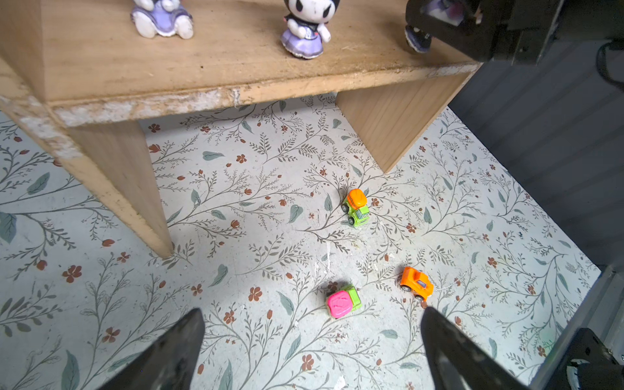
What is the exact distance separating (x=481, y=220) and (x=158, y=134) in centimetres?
60.9

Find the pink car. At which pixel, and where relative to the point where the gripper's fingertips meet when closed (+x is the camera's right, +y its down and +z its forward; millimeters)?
[343, 301], offset (39, 70, 172)

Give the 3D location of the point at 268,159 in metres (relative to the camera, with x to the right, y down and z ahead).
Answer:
(-0.076, -0.058, 0.380)

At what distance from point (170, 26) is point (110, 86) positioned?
0.052 meters

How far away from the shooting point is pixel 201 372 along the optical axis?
22.9 cm

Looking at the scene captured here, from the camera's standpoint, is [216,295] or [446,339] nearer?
[446,339]

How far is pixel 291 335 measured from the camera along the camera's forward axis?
0.871ft

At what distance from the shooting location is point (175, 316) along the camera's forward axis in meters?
0.246

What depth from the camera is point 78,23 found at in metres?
0.124

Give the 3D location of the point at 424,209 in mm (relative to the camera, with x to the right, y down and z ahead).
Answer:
(214, 26, 417)

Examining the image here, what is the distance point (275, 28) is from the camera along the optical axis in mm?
175

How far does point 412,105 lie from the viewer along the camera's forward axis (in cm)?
34.5

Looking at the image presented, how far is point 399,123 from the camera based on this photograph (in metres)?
0.374

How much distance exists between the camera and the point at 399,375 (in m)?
0.274

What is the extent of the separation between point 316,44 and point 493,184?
0.552 metres

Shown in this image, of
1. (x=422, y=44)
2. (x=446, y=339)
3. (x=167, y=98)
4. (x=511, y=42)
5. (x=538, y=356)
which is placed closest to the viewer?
(x=446, y=339)

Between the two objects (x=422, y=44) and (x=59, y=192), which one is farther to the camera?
(x=59, y=192)

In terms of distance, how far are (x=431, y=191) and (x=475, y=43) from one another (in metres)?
0.326
